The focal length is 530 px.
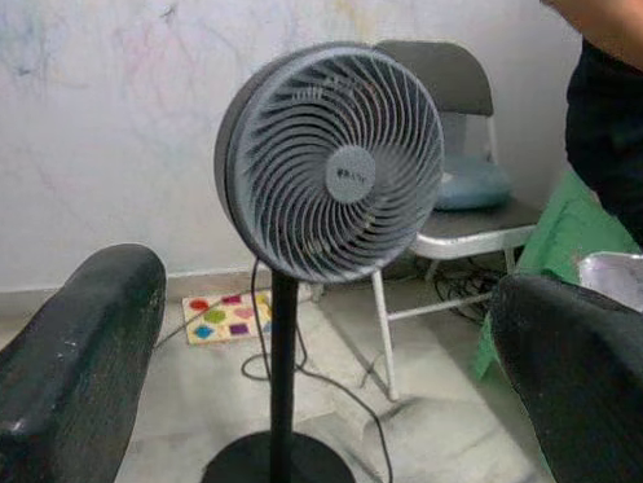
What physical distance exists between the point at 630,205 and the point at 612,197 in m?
0.037

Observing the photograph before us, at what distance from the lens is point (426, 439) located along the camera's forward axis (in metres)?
1.050

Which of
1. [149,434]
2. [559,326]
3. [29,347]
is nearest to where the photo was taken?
[29,347]

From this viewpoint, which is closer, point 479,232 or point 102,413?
point 102,413

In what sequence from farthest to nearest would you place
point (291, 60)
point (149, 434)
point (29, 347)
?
point (149, 434) → point (291, 60) → point (29, 347)

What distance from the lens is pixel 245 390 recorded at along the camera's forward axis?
1111 mm

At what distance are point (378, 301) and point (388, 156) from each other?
0.610 meters

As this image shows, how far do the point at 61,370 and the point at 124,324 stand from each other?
0.016 metres

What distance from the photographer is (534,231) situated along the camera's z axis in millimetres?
1081

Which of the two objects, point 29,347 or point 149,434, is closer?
point 29,347

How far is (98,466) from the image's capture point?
0.227ft

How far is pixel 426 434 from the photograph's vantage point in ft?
3.478

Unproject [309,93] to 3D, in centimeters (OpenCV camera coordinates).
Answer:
(-1.2, -14.4, 51.6)

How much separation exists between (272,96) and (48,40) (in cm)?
77.9

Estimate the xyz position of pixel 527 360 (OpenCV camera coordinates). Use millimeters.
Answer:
(35, 20, 91)

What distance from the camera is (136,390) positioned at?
85 mm

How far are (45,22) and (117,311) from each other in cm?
116.4

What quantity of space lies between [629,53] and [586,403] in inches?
33.28

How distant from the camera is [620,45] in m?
0.768

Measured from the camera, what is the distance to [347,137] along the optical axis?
546 millimetres

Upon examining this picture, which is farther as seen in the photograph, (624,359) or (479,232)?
(479,232)

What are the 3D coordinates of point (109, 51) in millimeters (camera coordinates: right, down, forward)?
(-444, -397, 1080)

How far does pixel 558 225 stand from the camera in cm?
102.8
